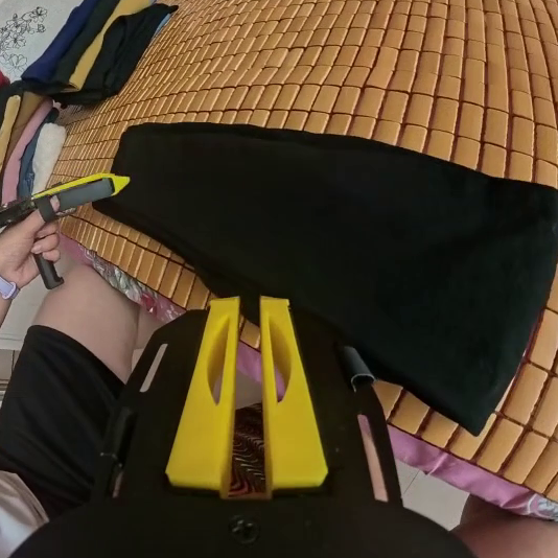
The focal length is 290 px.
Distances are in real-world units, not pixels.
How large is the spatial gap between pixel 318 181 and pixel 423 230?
99 mm

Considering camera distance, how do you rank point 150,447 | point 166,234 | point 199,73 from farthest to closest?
point 199,73 > point 166,234 > point 150,447

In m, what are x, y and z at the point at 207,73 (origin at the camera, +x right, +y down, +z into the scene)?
(-0.105, -0.330, 0.393)

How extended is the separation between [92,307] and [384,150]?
0.441 m

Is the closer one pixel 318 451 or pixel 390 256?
pixel 318 451

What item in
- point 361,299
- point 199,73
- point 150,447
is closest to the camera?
point 150,447

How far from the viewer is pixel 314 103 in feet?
0.963

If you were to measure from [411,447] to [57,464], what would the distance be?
35.7cm

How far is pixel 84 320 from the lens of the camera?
0.370 m

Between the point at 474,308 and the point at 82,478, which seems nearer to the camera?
the point at 474,308

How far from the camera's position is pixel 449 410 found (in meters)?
0.172

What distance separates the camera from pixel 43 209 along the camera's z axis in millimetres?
254

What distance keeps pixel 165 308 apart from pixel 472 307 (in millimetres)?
327

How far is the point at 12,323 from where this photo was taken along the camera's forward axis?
1000mm

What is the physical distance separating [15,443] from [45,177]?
2.313 feet

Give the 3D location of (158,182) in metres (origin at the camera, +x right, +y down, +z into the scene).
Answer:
(-0.150, -0.124, 0.337)

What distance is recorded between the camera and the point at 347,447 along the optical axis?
0.204 ft

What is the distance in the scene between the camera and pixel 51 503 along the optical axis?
7.14 inches

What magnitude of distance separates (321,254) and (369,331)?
0.235ft

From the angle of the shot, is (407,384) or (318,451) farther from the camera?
(407,384)

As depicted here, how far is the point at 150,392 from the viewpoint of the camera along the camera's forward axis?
7.1 centimetres

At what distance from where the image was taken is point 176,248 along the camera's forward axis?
310 mm

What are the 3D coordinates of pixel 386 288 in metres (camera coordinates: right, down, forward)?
(0.078, 0.007, 0.207)
